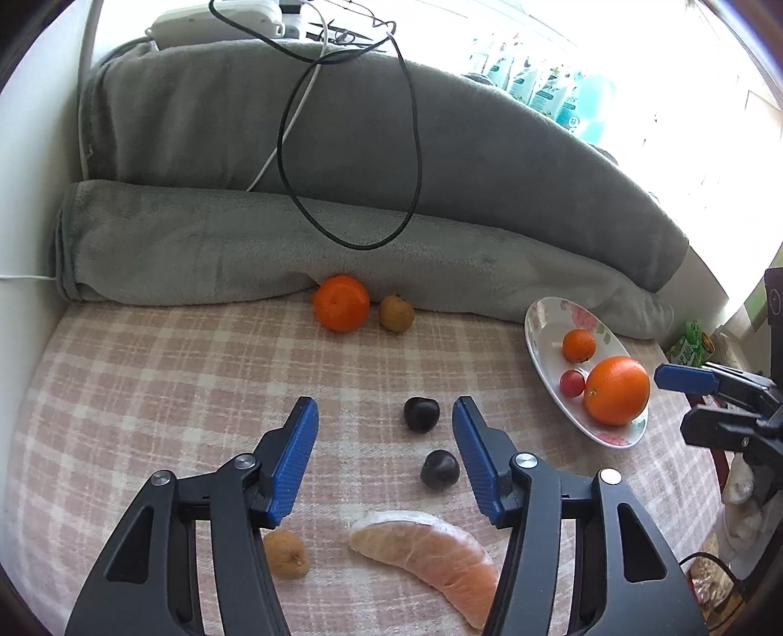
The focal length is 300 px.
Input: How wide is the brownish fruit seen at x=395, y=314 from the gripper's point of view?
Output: 29 mm
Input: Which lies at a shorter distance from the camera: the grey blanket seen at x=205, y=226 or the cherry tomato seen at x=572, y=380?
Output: The grey blanket
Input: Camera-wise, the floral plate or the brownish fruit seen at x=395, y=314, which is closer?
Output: The brownish fruit
